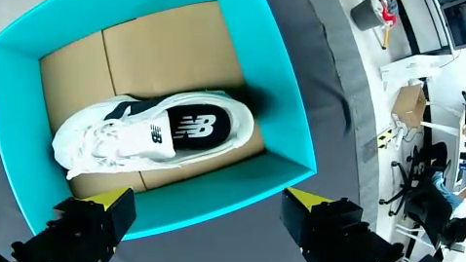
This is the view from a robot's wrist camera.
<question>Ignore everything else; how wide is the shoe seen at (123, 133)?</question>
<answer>8.3 cm</answer>
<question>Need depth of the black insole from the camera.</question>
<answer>27.8 cm</answer>
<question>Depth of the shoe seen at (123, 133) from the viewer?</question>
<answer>21.8 cm</answer>
